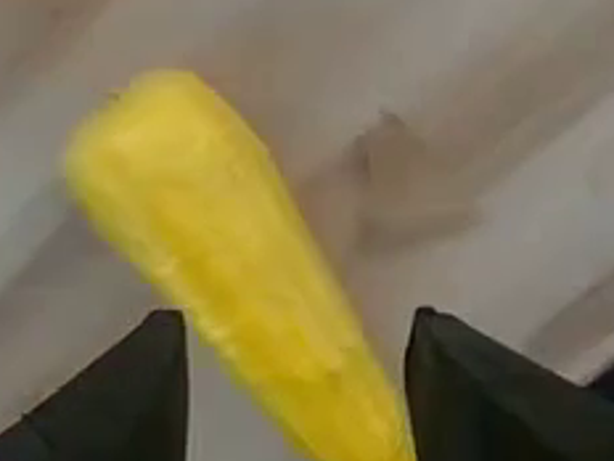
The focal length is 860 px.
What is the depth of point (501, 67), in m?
0.206
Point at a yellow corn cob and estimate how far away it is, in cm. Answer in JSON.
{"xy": [175, 184], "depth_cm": 17.1}
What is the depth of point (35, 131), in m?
0.205
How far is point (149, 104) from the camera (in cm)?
17.4
